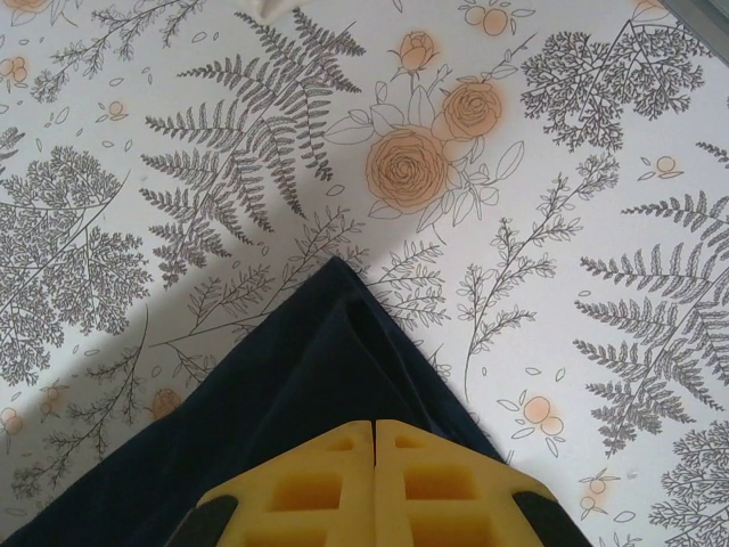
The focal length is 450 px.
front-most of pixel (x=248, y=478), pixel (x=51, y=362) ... Pixel (x=248, y=478)
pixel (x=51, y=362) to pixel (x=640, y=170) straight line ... 12.4 inches
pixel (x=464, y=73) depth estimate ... 8.3 inches
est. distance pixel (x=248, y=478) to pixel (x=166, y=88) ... 8.9 inches
